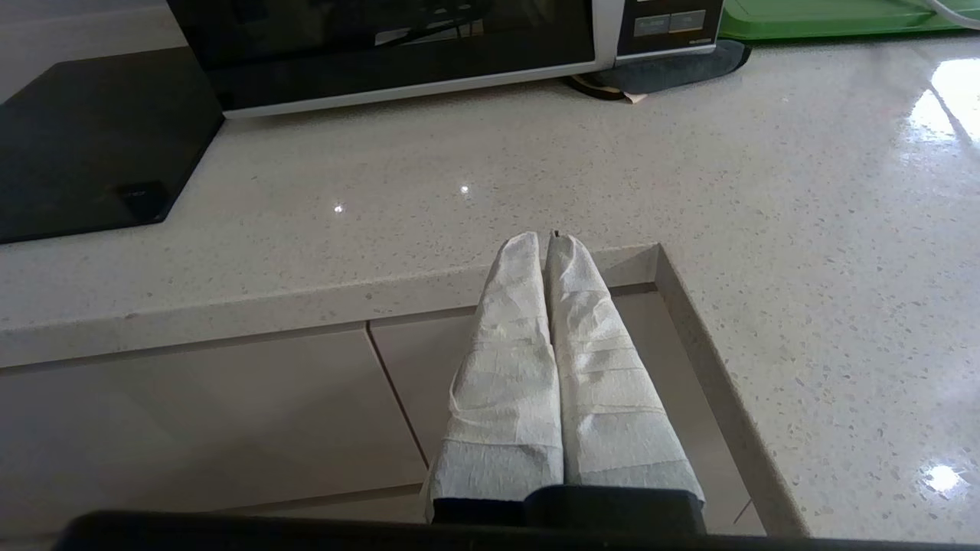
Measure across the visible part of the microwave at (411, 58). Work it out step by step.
True span ≈ 41.4 cm
Edges: (197, 58), (648, 58)
Span in the image = 648 - 197 = 451 px
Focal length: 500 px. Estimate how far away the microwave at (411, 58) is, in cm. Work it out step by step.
Distance from the camera = focal length * true span / span in the image = 500 * 41.4 / 451 = 45.9 cm
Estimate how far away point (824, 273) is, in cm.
30.0
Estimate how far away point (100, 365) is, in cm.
34.0
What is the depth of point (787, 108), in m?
0.435
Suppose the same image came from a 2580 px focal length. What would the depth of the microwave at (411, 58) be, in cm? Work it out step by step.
Distance from the camera = focal length * true span / span in the image = 2580 * 41.4 / 451 = 236.8 cm
